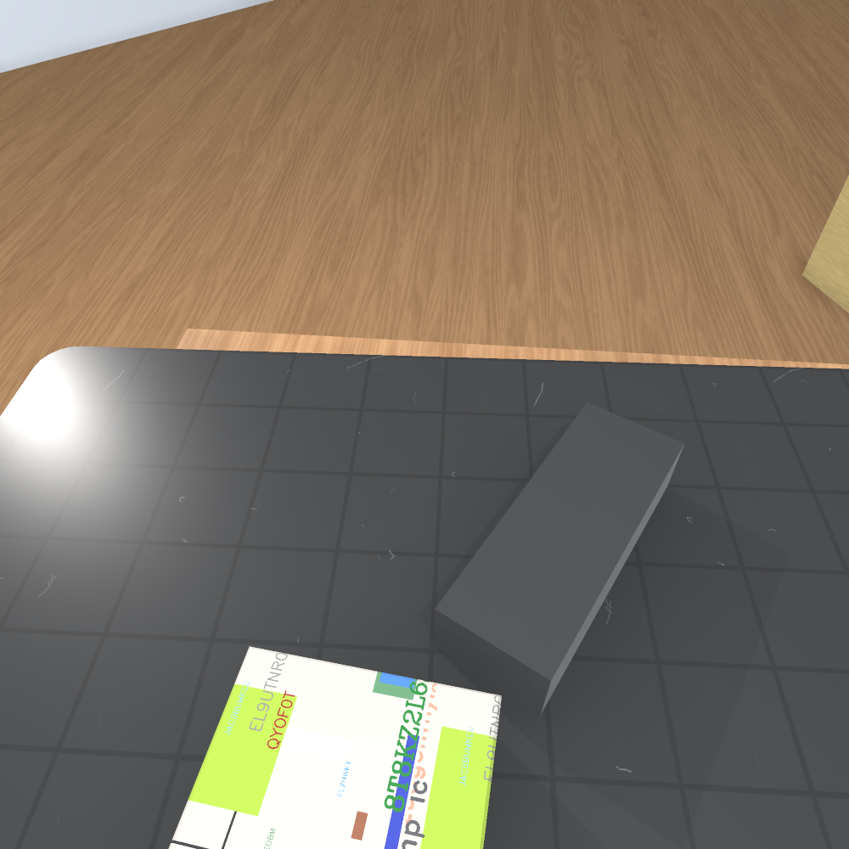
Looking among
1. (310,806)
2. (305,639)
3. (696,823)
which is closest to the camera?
(310,806)

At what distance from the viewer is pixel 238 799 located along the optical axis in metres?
0.157

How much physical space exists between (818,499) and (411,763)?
0.601 feet

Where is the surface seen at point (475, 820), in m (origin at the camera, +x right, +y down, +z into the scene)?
(0.012, 0.091, 0.153)

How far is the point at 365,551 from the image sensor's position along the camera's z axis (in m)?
0.238

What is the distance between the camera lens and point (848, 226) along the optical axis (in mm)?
1437

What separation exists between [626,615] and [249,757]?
124 mm

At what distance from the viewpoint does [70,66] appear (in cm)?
261.1

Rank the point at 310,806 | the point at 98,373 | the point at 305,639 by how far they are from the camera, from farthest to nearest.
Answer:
the point at 98,373, the point at 305,639, the point at 310,806

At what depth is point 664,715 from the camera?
0.198 m

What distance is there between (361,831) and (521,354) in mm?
211

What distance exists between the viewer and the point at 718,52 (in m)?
2.653

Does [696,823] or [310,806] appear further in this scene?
[696,823]

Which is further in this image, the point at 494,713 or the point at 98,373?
the point at 98,373

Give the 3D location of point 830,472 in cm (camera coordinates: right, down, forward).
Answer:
(15.8, 1.9, 26.0)

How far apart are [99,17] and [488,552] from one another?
330.7 cm

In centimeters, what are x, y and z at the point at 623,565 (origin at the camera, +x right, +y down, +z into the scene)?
(6.9, 4.9, 23.2)

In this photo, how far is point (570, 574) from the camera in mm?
202

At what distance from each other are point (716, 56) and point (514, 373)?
2931 millimetres

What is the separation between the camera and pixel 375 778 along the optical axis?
16.0cm

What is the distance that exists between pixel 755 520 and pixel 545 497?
0.085 m

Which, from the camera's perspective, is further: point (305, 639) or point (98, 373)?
point (98, 373)

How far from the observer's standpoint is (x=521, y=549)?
208 millimetres
